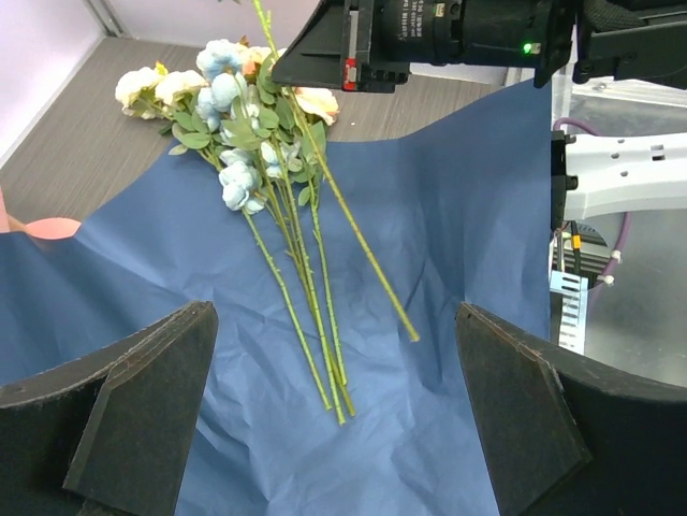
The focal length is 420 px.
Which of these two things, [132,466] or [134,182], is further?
[134,182]

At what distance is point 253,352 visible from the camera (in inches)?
18.28

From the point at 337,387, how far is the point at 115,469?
367 mm

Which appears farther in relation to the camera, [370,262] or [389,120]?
[389,120]

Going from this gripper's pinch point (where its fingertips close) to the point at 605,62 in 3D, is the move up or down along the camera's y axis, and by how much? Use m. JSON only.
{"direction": "up", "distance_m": 0.125}

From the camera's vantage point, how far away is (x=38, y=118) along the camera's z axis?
679 mm

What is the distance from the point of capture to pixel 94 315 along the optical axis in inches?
14.59

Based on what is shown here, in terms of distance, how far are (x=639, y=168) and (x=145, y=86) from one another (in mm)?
617

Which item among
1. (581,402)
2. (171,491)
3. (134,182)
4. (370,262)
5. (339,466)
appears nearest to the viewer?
(581,402)

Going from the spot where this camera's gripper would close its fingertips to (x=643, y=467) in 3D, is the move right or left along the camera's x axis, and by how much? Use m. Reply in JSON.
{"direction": "right", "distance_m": 0.046}

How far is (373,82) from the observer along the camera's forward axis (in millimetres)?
294

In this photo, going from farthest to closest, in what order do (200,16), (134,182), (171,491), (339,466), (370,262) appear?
(200,16) → (134,182) → (370,262) → (339,466) → (171,491)

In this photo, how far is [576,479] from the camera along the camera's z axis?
7.5cm

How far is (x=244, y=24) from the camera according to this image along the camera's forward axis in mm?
692

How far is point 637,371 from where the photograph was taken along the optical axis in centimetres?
41.5

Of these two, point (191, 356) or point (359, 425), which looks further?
point (359, 425)

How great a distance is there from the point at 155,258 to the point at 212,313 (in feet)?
1.34

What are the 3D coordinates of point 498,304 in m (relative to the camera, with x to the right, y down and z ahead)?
(0.135, 0.039, 0.368)

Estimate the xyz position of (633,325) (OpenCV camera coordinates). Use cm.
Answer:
(30.1, 6.7, 43.4)

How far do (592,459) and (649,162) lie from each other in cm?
35.0

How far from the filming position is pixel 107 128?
25.49 inches

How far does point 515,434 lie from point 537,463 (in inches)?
0.44

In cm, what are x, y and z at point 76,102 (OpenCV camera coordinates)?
(-44.0, -25.9, 68.4)

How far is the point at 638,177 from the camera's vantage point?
33.3 cm

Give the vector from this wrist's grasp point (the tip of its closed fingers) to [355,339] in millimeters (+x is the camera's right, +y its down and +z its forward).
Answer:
(16, 67, 309)

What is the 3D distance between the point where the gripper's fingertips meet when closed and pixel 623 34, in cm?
20.4

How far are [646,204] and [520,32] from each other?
0.667 feet
